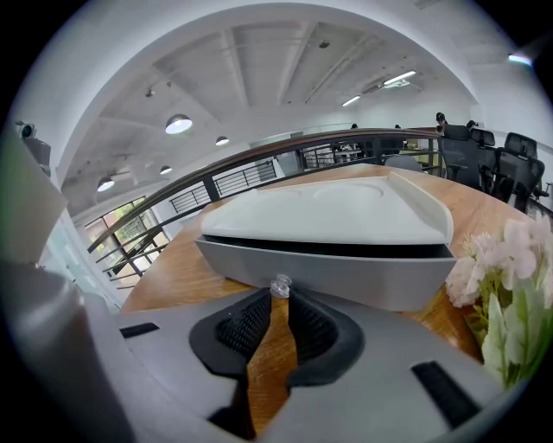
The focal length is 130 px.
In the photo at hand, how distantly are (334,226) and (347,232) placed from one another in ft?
0.040

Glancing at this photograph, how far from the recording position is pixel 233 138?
4.838 m

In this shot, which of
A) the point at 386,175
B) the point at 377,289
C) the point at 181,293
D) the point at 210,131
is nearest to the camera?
the point at 377,289

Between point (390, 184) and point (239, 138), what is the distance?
6230 millimetres

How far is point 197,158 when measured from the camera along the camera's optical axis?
4889 mm

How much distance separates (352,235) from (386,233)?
1.12 inches

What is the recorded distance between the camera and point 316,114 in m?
4.710

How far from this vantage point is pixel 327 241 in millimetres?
102

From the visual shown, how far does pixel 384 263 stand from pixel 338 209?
6.3 cm

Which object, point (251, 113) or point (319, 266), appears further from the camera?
point (251, 113)

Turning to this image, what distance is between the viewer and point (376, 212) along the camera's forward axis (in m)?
0.106

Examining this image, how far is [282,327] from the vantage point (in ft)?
0.368

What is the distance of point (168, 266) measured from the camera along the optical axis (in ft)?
0.796

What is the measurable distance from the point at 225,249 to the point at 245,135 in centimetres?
622.0

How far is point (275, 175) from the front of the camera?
5646 mm

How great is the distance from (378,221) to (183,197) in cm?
734.2

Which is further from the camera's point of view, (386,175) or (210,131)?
(210,131)

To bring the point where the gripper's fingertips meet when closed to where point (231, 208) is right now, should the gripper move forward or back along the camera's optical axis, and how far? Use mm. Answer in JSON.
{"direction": "forward", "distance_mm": 67}

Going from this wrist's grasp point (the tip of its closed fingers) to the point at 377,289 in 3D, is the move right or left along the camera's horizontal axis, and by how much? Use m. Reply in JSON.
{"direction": "right", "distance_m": 0.090}

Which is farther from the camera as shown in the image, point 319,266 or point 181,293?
point 181,293

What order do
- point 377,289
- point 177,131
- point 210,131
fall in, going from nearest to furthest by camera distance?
point 377,289, point 177,131, point 210,131

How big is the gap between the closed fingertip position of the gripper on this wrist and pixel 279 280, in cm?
1.1

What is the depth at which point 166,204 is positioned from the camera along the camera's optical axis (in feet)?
17.061

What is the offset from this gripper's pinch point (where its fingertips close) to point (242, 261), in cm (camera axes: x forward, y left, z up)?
(1.8, 2.9, 1.6)

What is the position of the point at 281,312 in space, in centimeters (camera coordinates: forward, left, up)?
(12.8, -0.3, -9.7)

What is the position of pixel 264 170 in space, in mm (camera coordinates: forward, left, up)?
(5752, 642, 2445)

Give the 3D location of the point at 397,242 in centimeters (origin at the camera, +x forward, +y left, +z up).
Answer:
(7.7, -8.9, -1.4)
